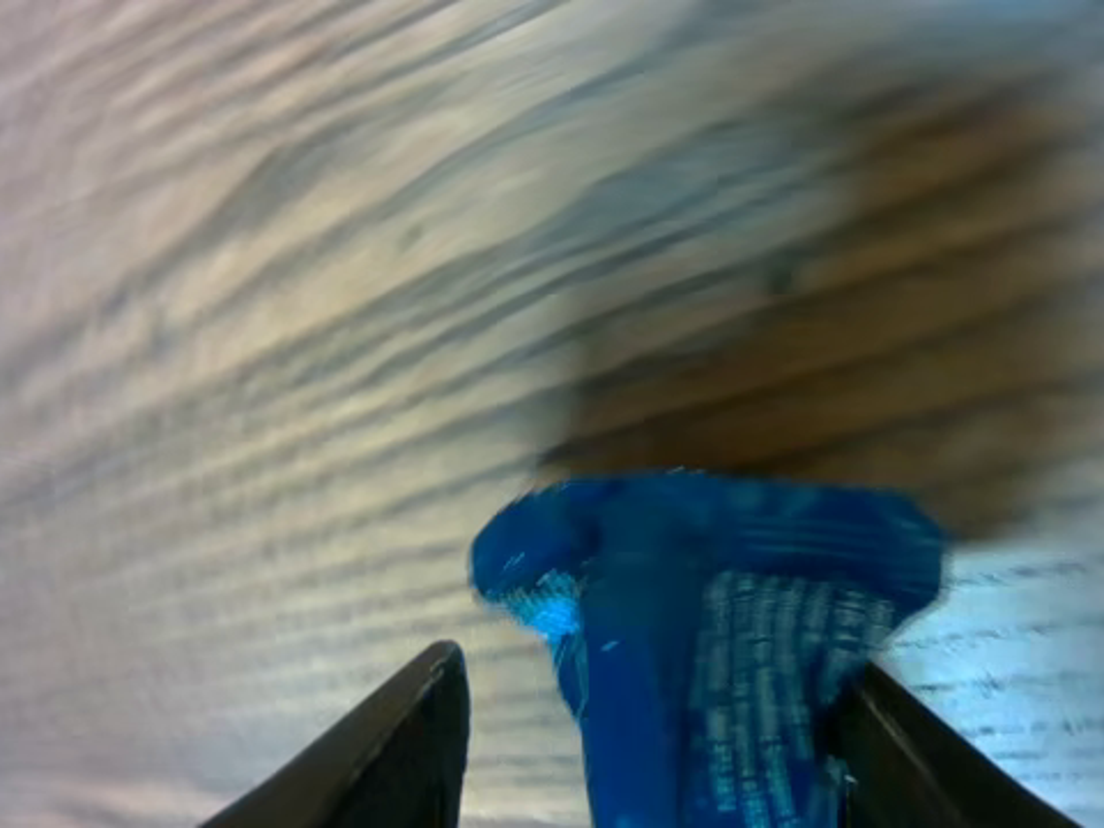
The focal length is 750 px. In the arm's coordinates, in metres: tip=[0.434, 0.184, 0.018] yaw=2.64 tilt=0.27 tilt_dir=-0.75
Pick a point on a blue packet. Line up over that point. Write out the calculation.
Blue packet: at (718, 589)
Going straight down, the gripper lands at: (635, 684)
Gap right in the picture ~ 0.010 m
Gap up in the picture ~ 0.018 m
Picture right, in the arm's axes = (cos(yaw), sin(yaw)) = (cos(2.64), sin(2.64)) = (-0.877, 0.481)
Picture up, in the arm's axes = (-sin(yaw), cos(yaw)) = (-0.481, -0.877)
Move = gap right * picture right + gap up * picture up = 0.010 * (-0.877, 0.481) + 0.018 * (-0.481, -0.877) = (-0.017, -0.011) m
Target = tip + move = (0.434, 0.184) + (-0.017, -0.011) = (0.417, 0.173) m
Distance to move = sqrt((-0.017)**2 + (-0.011)**2) = 0.02025 m
Lined up before the move (within 0.02 m)? 0.02025 >= 0.02, so no
